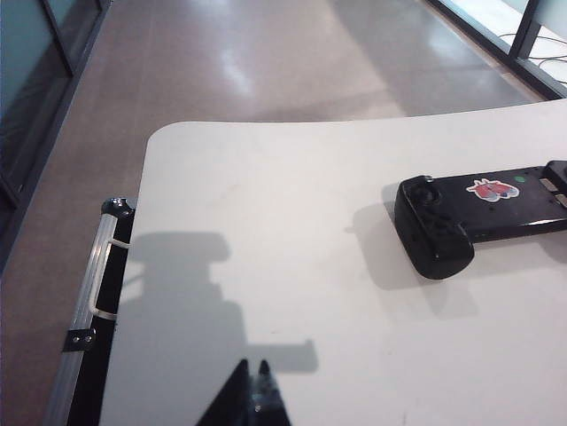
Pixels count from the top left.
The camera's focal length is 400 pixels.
(1) To get my fingers lined up with the remote control seen at (483, 213), which way and how far do I move sideways?
Solution: Right by 7.5 inches.
(2) What's the distance from my viewpoint to the remote control seen at (483, 213)?
Solution: Roughly 15.1 inches.
